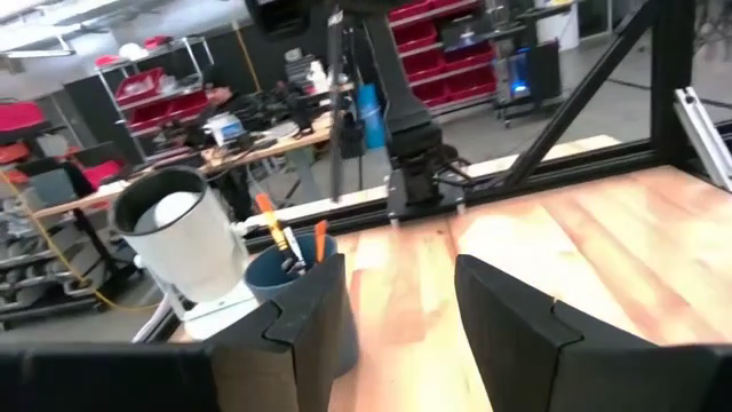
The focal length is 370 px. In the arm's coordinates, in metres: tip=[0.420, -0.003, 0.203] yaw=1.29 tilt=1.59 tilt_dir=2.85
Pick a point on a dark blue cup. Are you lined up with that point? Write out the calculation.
Dark blue cup: at (260, 275)
Going straight down, the gripper lands: below the picture
Error right in the picture ≈ -0.134 m
Error up in the picture ≈ 0.203 m
Picture right, in the arm's axes = (cos(yaw), sin(yaw)) = (cos(1.29), sin(1.29)) = (0.277, 0.961)
Picture up, in the arm's axes = (-sin(yaw), cos(yaw)) = (-0.961, 0.277)
Move = error right * picture right + error up * picture up = -0.134 * (0.277, 0.961) + 0.203 * (-0.961, 0.277) = (-0.232, -0.073) m
Target = tip + move = (0.420, -0.003) + (-0.232, -0.073) = (0.188, -0.076) m
Length of the move = sqrt((-0.232)^2 + (-0.073)^2) = 0.243 m
Lined up (within 0.02 m)? 0.243 >= 0.02, so no
